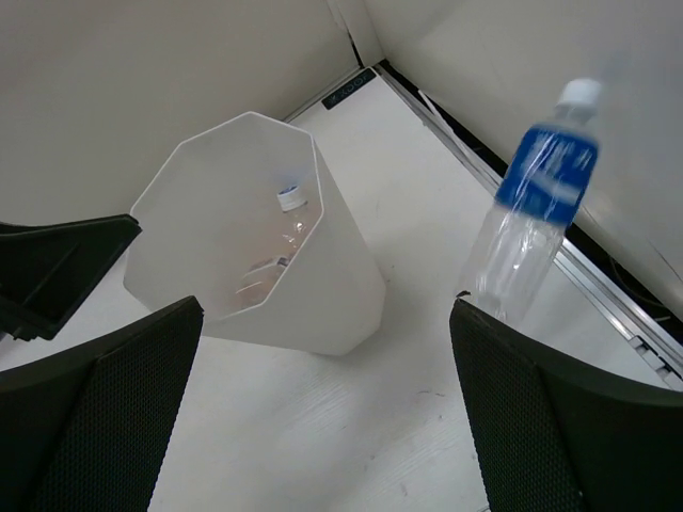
Someone sharing the camera's viewpoint is told to glance toward the white cap at (582,91). With 12 o'clock straight ahead, should they glance nearer 9 o'clock or 3 o'clock?
A. 9 o'clock B. 3 o'clock
B

If the image centre were the origin and the x-axis pointed right, would the white cap at (582,91)'s x value be positive or negative?
A. positive B. negative
A

